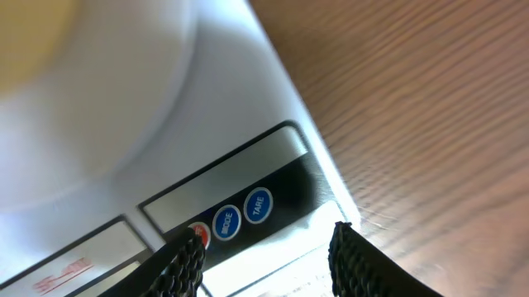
In the tool frame, what is the left/right and up/down move toward the scale located at (232, 176)? In centimetres, please. Don't use digits. Answer: One centimetre left, two centimetres up
camera to the scale located at (232, 176) distance pls
In centimetres, please. Don't use digits. Answer: Ten centimetres
